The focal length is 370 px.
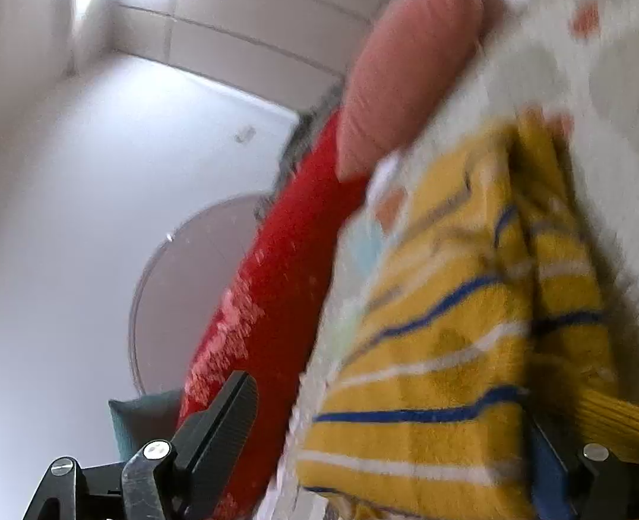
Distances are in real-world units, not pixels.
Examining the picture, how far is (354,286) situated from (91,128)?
2.250 m

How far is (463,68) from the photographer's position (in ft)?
1.517

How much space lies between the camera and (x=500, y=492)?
0.072 meters

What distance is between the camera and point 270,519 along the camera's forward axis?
1.645 feet

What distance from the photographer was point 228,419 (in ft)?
0.292

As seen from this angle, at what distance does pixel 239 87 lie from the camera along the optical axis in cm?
242.4

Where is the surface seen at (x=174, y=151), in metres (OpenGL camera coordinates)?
(-0.899, 0.658, -2.037)

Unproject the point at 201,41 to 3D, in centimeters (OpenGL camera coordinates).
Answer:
(-87.9, 152.3, -214.1)

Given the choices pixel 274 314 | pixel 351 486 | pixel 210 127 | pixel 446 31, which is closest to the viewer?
pixel 351 486

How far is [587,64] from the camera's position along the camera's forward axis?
0.598 ft

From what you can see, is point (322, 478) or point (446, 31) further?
point (446, 31)

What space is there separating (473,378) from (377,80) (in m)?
0.523

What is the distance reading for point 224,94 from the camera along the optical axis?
94.94 inches

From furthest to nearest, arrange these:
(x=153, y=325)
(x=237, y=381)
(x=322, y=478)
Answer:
(x=153, y=325) → (x=322, y=478) → (x=237, y=381)

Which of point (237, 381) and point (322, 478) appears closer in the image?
point (237, 381)

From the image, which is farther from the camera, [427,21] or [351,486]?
[427,21]

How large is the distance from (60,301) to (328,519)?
1.702 metres

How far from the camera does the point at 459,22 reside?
0.388 metres

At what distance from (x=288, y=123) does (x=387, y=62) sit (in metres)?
2.081

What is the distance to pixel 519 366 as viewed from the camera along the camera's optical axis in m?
0.100

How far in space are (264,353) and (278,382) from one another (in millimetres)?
65

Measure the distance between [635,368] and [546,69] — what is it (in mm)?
265

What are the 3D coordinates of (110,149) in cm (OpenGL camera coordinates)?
(-130.2, 67.7, -190.8)
